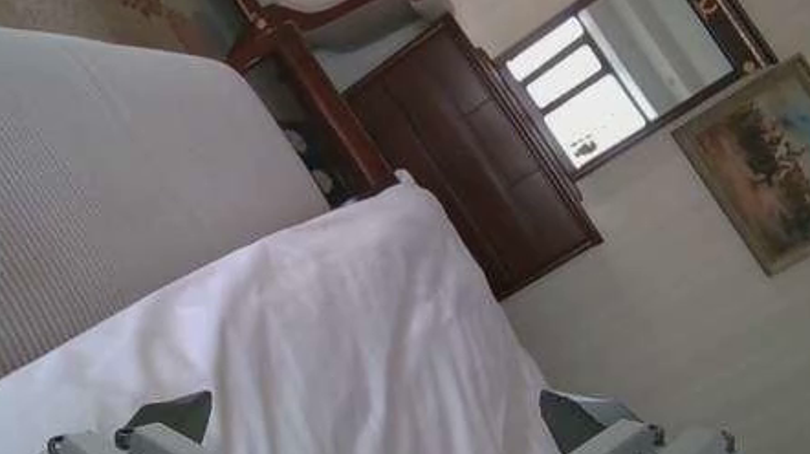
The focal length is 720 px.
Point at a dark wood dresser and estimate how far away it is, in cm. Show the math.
Pixel: (442, 119)
Opposite edges: (400, 54), (548, 269)
Apparent size = √((548 − 400)² + (269 − 54)²) = 261 px
Actual size ≈ 112.8 cm
Distance from the camera = focal length × actual size ÷ apparent size = 720 × 112.8 ÷ 261 = 311.2 cm
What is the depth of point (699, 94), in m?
3.221
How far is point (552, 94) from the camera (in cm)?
338.1
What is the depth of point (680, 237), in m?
3.366
